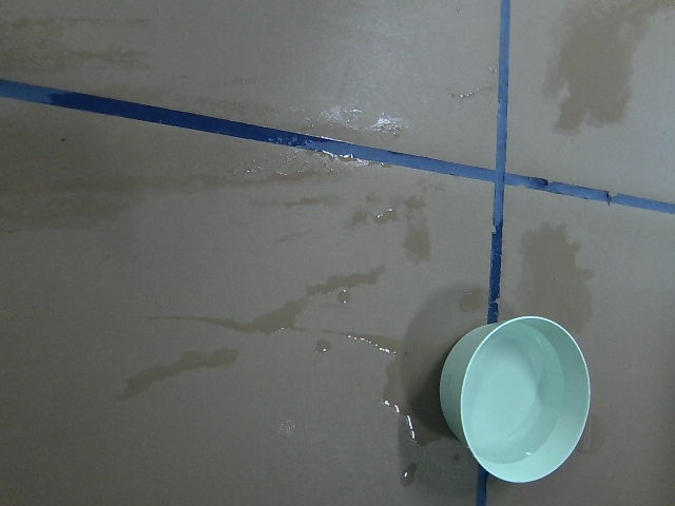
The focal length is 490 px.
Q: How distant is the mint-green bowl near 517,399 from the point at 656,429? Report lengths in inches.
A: 7
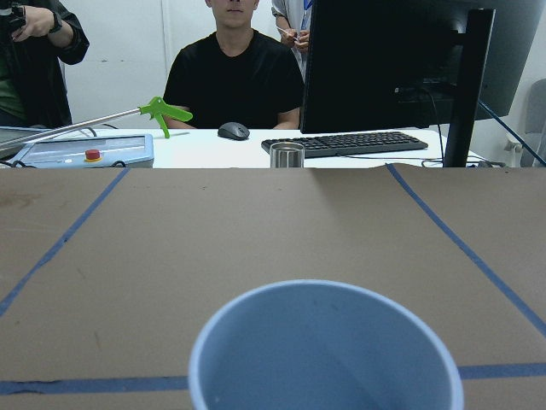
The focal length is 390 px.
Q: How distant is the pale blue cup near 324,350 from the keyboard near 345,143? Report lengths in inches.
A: 37
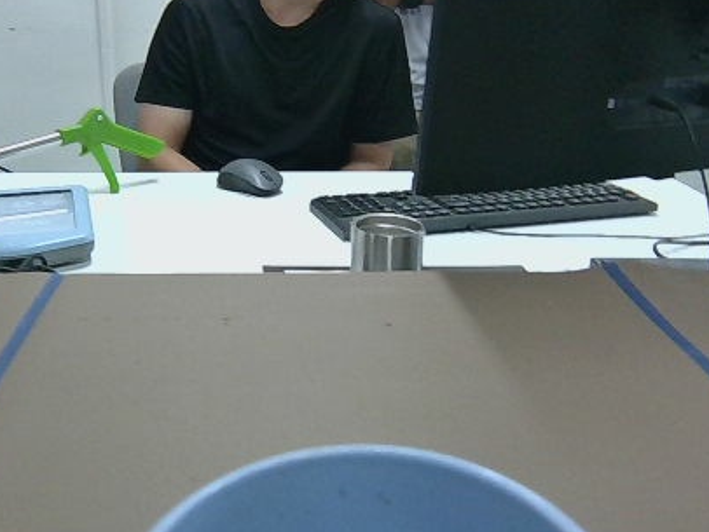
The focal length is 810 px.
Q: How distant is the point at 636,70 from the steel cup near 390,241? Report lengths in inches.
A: 11
